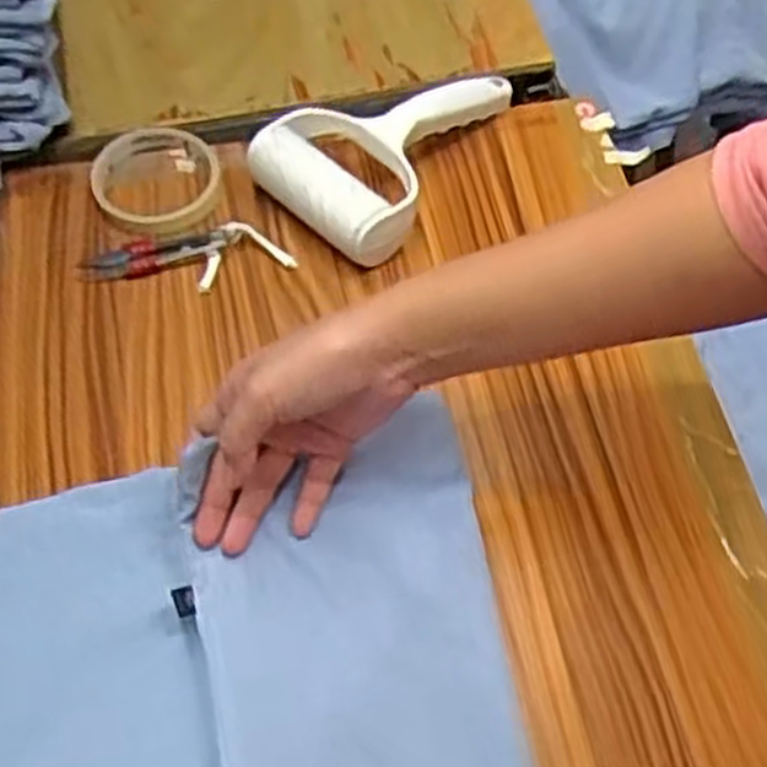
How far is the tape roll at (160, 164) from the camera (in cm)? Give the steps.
Endpoints: (89, 181), (221, 181)
Actual span ~ 8.7 cm
Span in pixels = 221 - 89 = 132 px
Focal length ~ 980 px
Depth = focal length * actual span / span in pixels = 980 * 8.7 / 132 = 64.6 cm
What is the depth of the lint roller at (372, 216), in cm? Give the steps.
Endpoints: (499, 77), (355, 265)
Actual span ~ 15.8 cm
Span in pixels = sqrt((499 - 355)**2 + (265 - 77)**2) = 237 px
Depth = focal length * actual span / span in pixels = 980 * 15.8 / 237 = 65.3 cm
